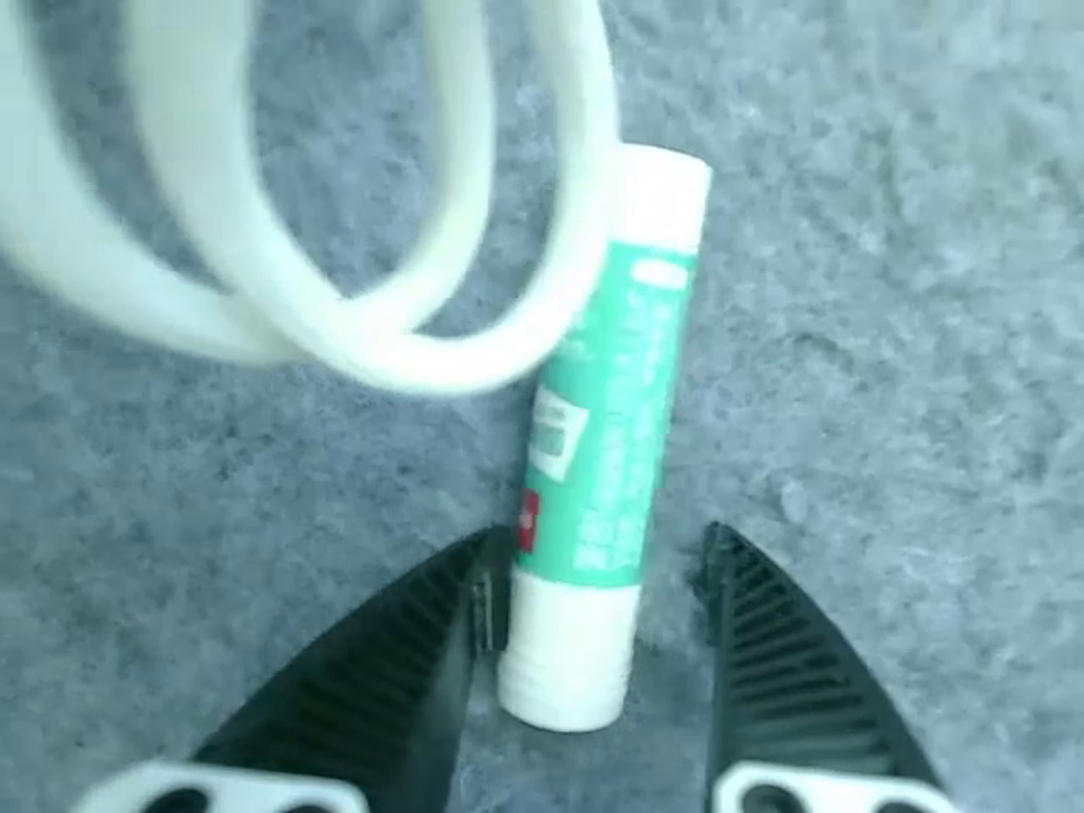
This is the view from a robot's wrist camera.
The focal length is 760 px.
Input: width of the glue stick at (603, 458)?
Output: That'd be about 0.020 m.
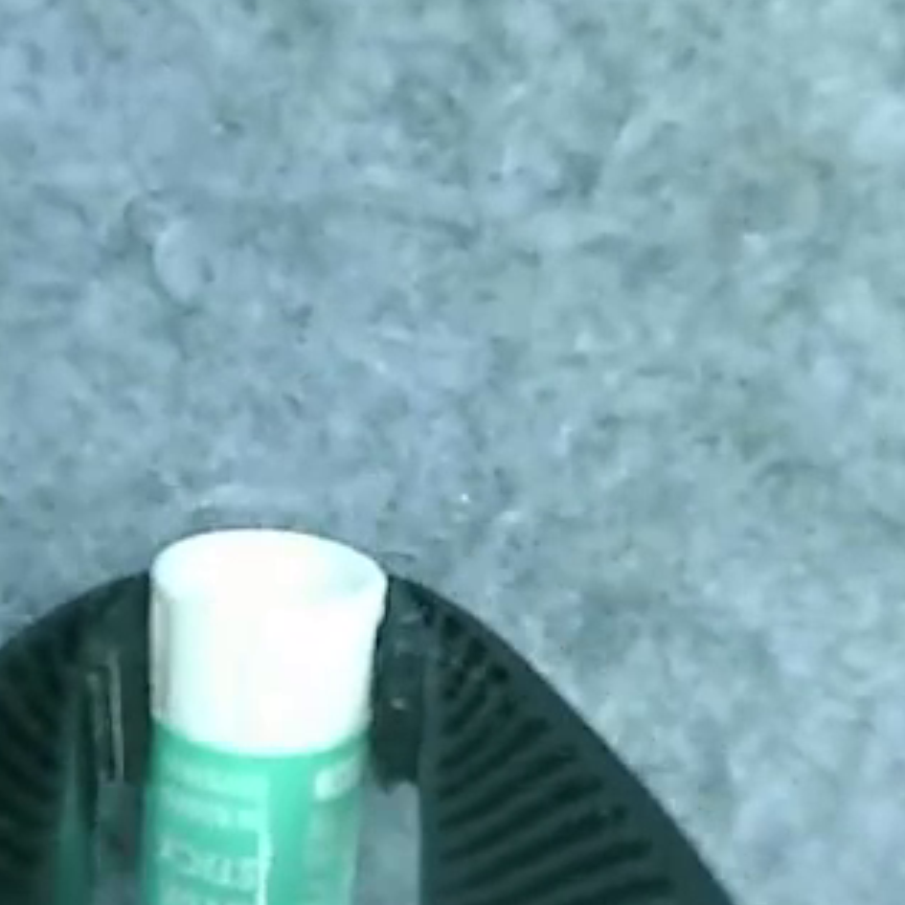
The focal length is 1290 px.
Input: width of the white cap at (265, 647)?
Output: That'd be about 0.019 m.
